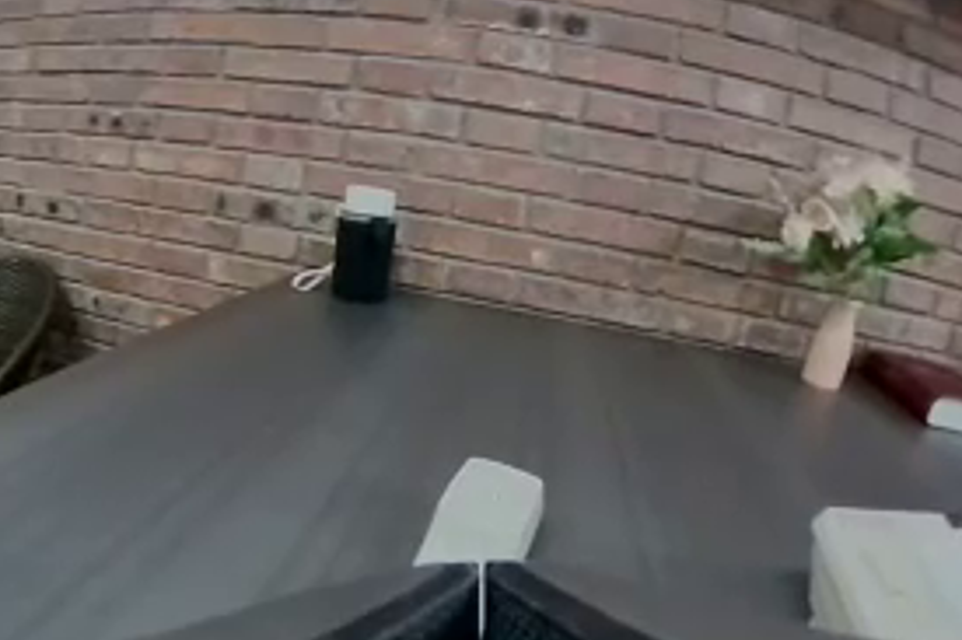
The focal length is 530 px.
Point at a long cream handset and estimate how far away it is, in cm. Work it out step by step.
Pixel: (484, 512)
Edge pixels: (437, 505), (532, 541)
Size in pixels = sqrt((532 - 437)^2 + (541 - 505)^2) = 102 px
Actual size: about 5.0 cm
Distance from the camera = focal length * actual size / size in pixels = 530 * 5.0 / 102 = 26.0 cm
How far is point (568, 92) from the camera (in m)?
0.75
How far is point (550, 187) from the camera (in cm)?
78.2
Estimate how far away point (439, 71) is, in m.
0.77
